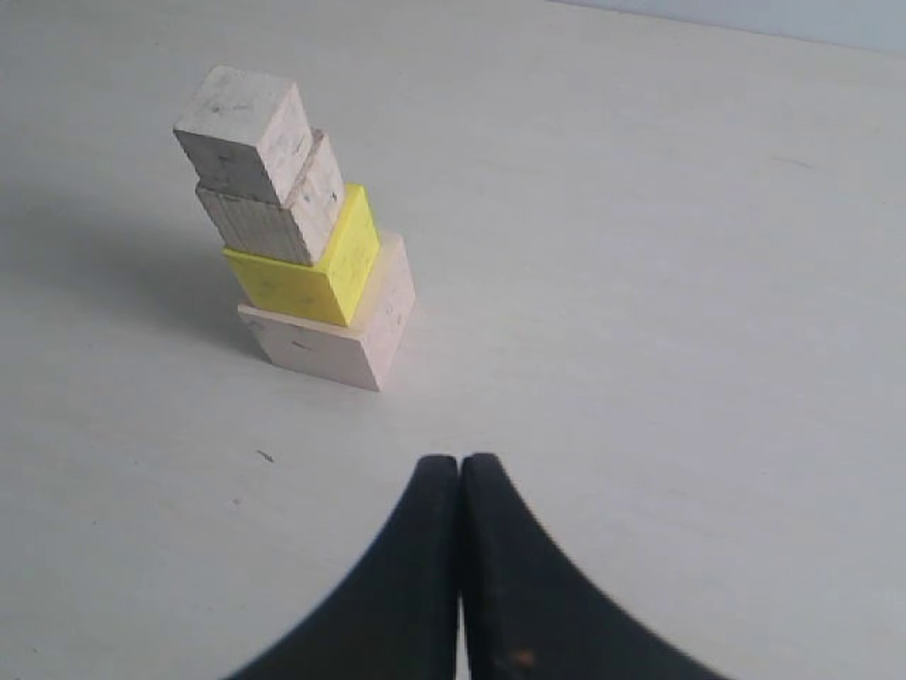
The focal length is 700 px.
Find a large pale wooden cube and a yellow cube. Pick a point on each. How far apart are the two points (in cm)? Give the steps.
Large pale wooden cube: pixel (333, 342), depth ≈ 42.0 cm
Yellow cube: pixel (303, 275), depth ≈ 36.6 cm
Gap in the image plane ≈ 3.8 cm
Depth gap = 42.0 − 36.6 = 5.4 cm
Total distance = √(gap in the image plane² + depth gap²) = √(3.8² + 5.4²) = 6.6 cm
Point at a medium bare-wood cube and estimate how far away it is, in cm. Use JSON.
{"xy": [268, 216], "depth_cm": 32.7}
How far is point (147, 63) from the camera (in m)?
0.66
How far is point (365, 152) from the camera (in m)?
0.58
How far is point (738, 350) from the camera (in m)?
0.47
